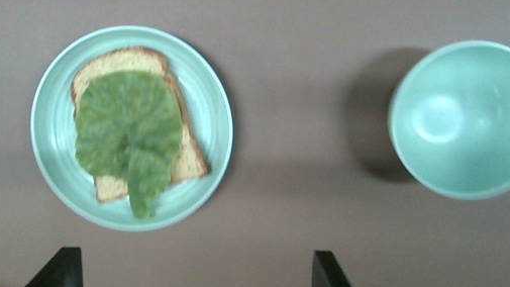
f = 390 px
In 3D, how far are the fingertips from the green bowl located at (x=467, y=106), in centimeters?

Roughly 32.5 cm.

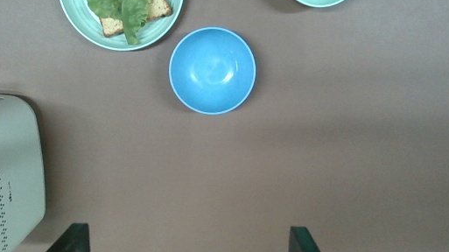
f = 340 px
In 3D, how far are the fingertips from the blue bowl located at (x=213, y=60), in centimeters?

Roughly 43.0 cm.

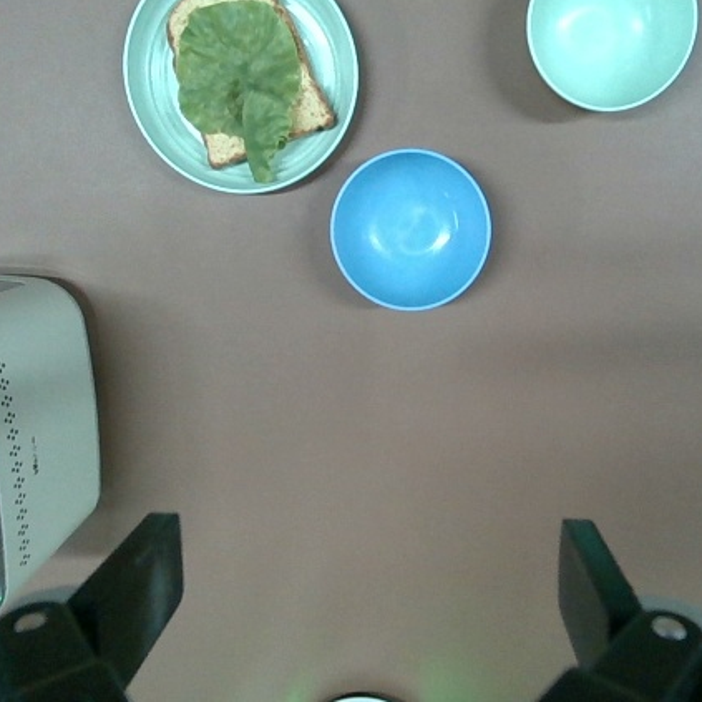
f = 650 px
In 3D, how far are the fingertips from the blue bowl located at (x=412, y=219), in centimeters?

Roughly 44.0 cm.

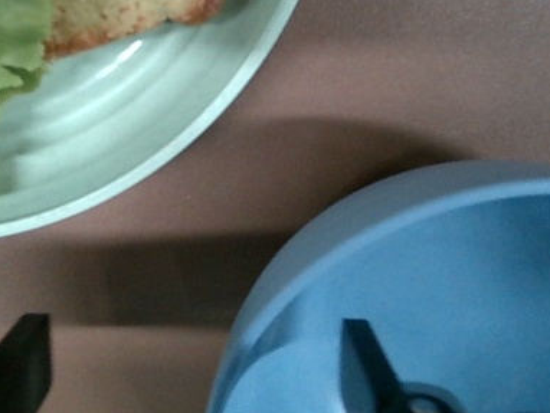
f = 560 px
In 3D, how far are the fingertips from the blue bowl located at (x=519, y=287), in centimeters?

Roughly 9.9 cm.

